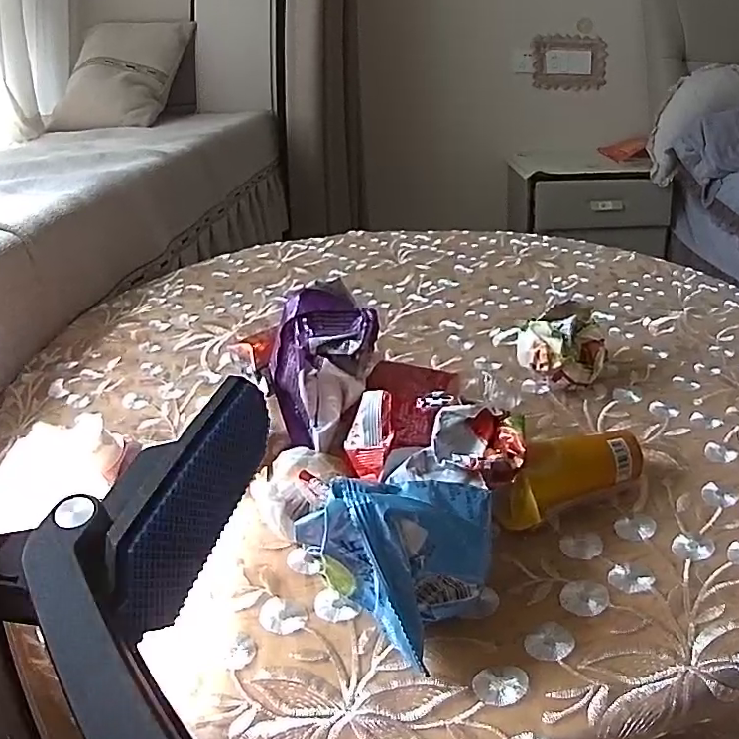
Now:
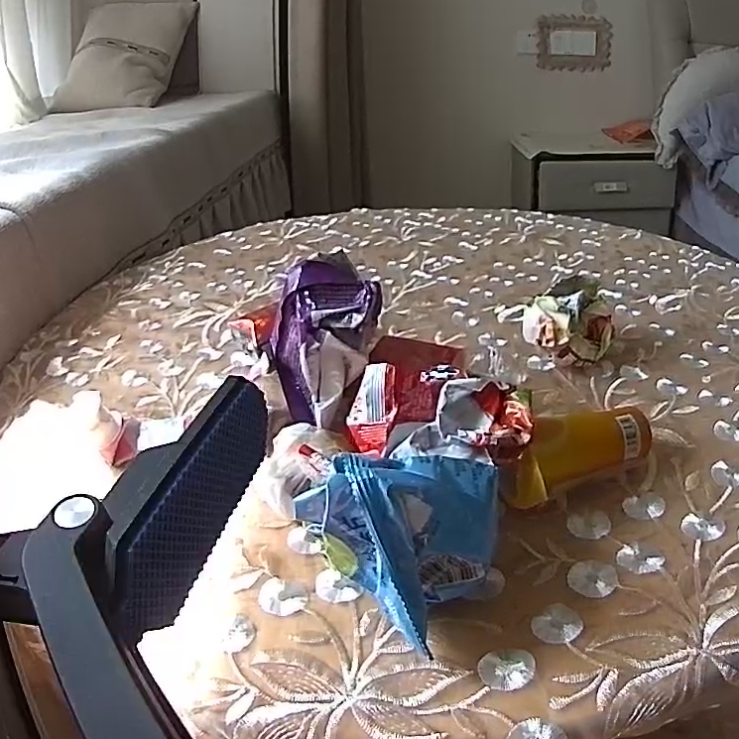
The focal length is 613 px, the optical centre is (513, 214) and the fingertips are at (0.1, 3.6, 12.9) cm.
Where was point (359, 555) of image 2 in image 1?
[357, 577]
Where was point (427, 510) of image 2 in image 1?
[422, 533]
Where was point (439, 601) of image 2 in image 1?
[435, 620]
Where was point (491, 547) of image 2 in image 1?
[486, 567]
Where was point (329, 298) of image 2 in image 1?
[327, 325]
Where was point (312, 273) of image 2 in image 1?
[311, 300]
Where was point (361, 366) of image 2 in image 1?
[358, 392]
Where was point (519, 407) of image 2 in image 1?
[512, 432]
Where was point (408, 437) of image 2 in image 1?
[404, 462]
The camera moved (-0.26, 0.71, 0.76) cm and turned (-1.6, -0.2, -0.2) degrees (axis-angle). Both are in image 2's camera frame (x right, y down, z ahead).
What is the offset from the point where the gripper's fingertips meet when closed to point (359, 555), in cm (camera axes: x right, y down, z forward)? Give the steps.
Match in image 1: (357, 577)
Lens distortion: too large to triangulate
Estimated depth ≈ 22.4 cm
Right of the camera ≈ -6.5 cm
Down from the camera ≈ 14.4 cm
Offset = (right, down, depth) − fingertips = (-6.5, 14.4, 22.4) − (0.1, 3.6, 12.9) = (-6.6, 10.8, 9.5) cm
Would the fingertips close on that exact spot? no
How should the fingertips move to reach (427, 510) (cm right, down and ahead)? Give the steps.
Match in image 1: (422, 533)
Lens distortion: too large to triangulate
Estimated depth ≈ 22.1 cm
Right of the camera ≈ -3.4 cm
Down from the camera ≈ 11.7 cm
Offset = (right, down, depth) − fingertips = (-3.4, 11.7, 22.1) − (0.1, 3.6, 12.9) = (-3.5, 8.1, 9.2) cm
Would the fingertips close on that exact spot? no
